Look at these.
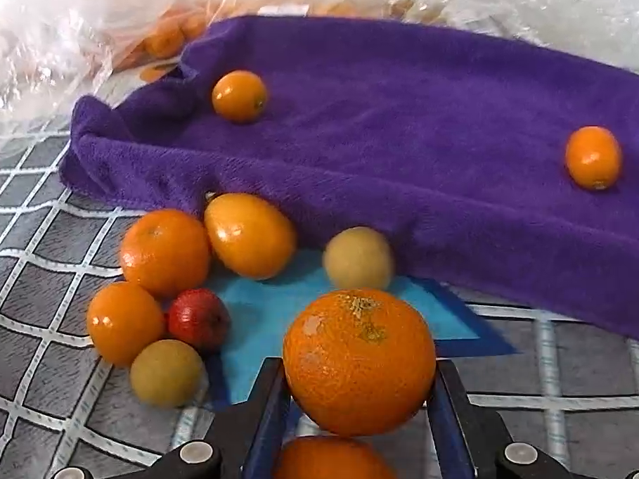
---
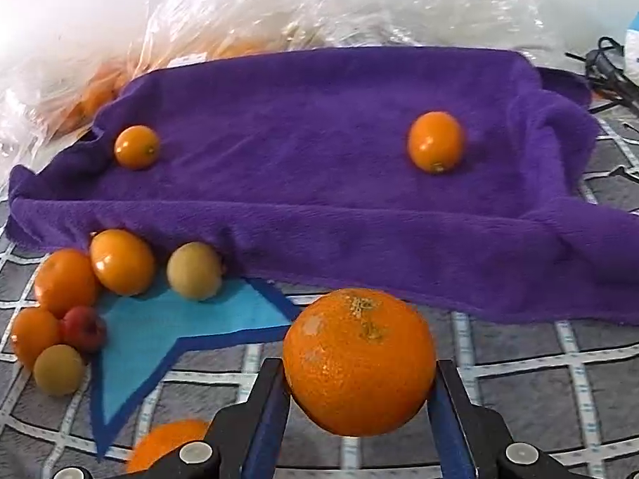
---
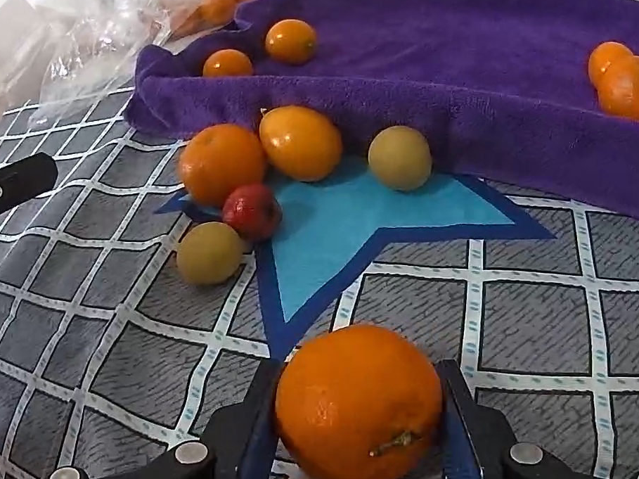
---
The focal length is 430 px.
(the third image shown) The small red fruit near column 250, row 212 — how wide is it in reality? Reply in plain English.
About 2.2 centimeters across.
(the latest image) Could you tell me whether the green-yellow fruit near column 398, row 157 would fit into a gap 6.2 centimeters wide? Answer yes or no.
Yes
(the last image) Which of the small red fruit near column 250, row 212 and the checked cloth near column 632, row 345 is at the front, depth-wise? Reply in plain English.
It looks like the checked cloth is nearer.
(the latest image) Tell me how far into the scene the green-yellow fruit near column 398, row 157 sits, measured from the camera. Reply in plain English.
Maybe 16.7 centimeters.
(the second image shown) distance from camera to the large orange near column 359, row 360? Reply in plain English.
Close to 9.9 centimeters.
